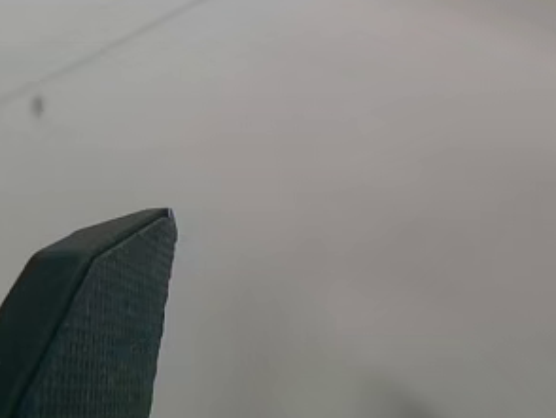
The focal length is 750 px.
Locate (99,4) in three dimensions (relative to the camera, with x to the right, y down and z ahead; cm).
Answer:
(-6.2, -7.2, 26.3)

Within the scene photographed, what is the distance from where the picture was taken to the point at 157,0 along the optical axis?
0.26 meters

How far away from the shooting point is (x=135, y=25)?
0.819 ft

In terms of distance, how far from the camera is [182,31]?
243 mm

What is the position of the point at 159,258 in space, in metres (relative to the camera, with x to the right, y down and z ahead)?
(-0.016, 0.007, 0.102)

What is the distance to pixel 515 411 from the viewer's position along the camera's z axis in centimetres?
13.2

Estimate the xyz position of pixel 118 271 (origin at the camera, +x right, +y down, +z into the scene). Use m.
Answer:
(-0.018, 0.007, 0.086)

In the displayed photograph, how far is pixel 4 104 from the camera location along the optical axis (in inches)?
8.83

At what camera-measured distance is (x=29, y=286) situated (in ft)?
0.26

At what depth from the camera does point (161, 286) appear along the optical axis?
0.337 feet

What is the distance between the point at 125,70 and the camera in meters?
0.23

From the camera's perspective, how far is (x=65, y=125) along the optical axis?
21.3 cm
